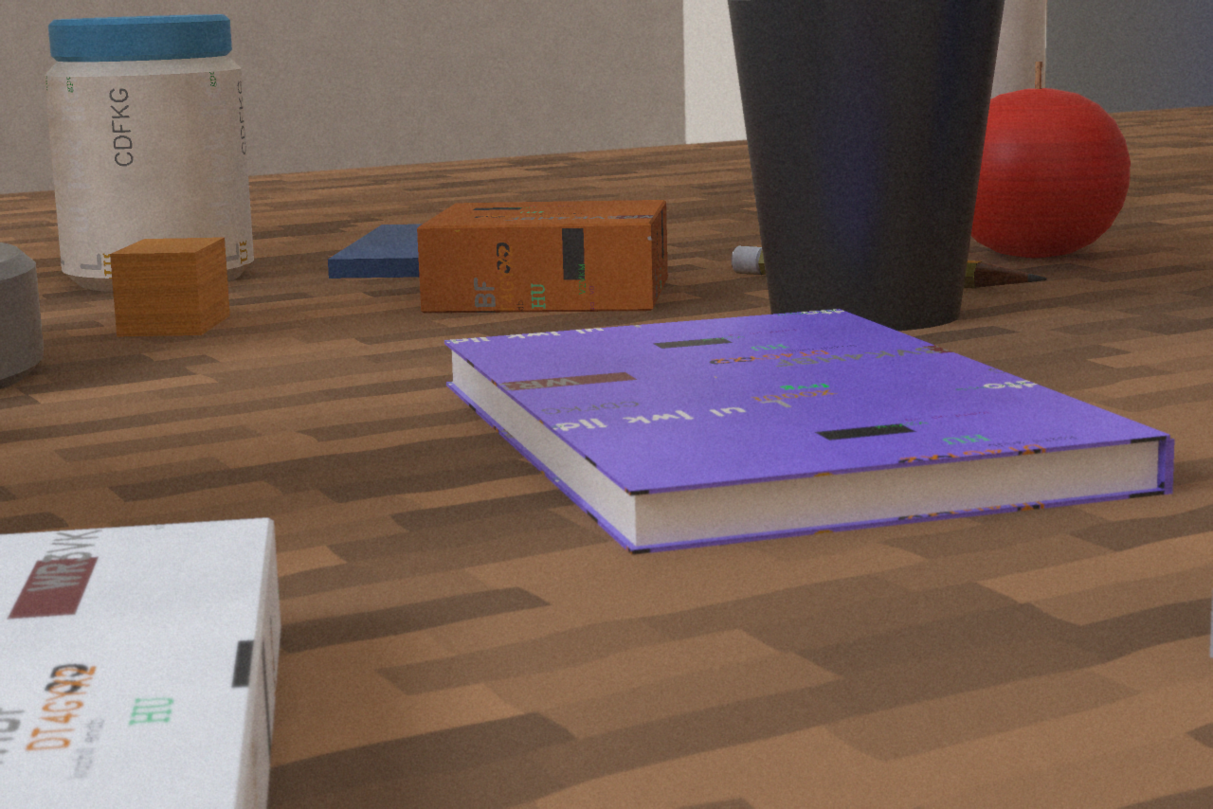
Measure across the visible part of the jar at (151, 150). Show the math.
Physical span ≈ 7.0 cm
Edges: (52, 157), (245, 144)
Apparent span = √((245 − 52)² + (157 − 144)²) = 193 px
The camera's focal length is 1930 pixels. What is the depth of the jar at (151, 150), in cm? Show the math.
Depth = focal length × physical span / apparent span = 1930 × 7.0 / 193 = 70.0 cm
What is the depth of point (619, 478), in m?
0.374
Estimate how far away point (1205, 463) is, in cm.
42.3
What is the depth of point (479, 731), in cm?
28.3
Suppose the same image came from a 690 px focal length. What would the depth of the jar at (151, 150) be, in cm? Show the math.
Depth = focal length × physical span / apparent span = 690 × 7.0 / 193 = 25.0 cm
